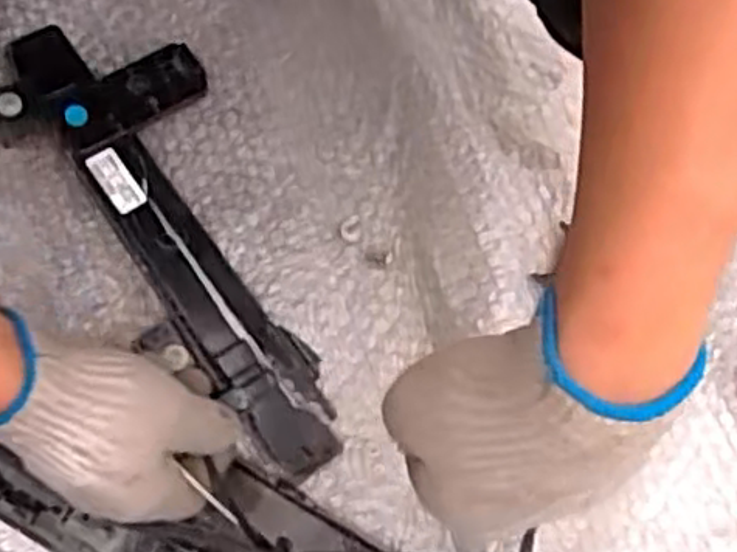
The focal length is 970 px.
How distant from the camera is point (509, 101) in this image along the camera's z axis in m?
0.588

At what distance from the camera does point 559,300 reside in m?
0.299

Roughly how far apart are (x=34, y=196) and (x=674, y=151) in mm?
419

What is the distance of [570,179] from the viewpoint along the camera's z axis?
586 mm

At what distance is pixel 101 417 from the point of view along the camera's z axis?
0.430 m

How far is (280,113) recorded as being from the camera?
0.587 m

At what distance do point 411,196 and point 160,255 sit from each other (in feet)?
0.501

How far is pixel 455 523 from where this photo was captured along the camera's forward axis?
351 mm

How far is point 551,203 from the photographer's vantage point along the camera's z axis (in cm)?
58.4

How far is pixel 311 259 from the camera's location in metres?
0.576

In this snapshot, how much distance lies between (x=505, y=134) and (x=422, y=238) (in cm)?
8.2

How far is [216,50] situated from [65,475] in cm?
27.3

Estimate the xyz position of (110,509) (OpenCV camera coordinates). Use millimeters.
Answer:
(-120, 108, 463)

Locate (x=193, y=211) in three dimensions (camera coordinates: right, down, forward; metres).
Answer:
(-0.104, -0.040, 0.575)

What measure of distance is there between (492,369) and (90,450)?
0.667 feet

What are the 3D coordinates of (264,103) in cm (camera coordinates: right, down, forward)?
(-6.4, -10.7, 58.6)

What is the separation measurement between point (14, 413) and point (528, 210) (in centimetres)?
31.4

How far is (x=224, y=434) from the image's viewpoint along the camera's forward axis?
0.502m
